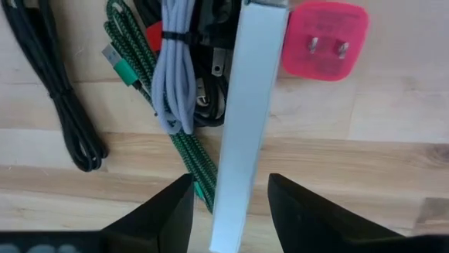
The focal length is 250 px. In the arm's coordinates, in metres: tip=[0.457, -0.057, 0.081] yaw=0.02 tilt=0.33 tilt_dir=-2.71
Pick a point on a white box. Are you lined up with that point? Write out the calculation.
White box: at (247, 116)
Going straight down, the gripper lands at: (233, 185)
Offset right in the image ≈ 0.004 m
Offset up in the image ≈ 0.033 m
Image right, in the arm's axes = (cos(yaw), sin(yaw)) = (cos(0.02), sin(0.02)) = (1.000, 0.020)
Image up, in the arm's axes = (-sin(yaw), cos(yaw)) = (-0.020, 1.000)
Move = offset right × image right + offset up × image up = 0.004 × (1.000, 0.020) + 0.033 × (-0.020, 1.000) = (0.003, 0.033) m
Goal = tip + move = (0.457, -0.057) + (0.003, 0.033) = (0.460, -0.024) m
Length of the move = √(0.003² + 0.033²) = 0.033 m
Lined up (within 0.02 m)? 0.033 ≥ 0.02, so no
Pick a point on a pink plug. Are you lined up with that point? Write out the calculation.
Pink plug: at (324, 49)
Going straight down, the gripper lands at: (233, 185)
Offset right in the image ≈ 0.031 m
Offset up in the image ≈ 0.052 m
Image right, in the arm's axes = (cos(yaw), sin(yaw)) = (cos(0.02), sin(0.02)) = (1.000, 0.020)
Image up, in the arm's axes = (-sin(yaw), cos(yaw)) = (-0.020, 1.000)
Move = offset right × image right + offset up × image up = 0.031 × (1.000, 0.020) + 0.052 × (-0.020, 1.000) = (0.030, 0.053) m
Goal = tip + move = (0.457, -0.057) + (0.030, 0.053) = (0.487, -0.004) m
Length of the move = √(0.030² + 0.053²) = 0.061 m
Lined up (within 0.02 m)? 0.061 ≥ 0.02, so no
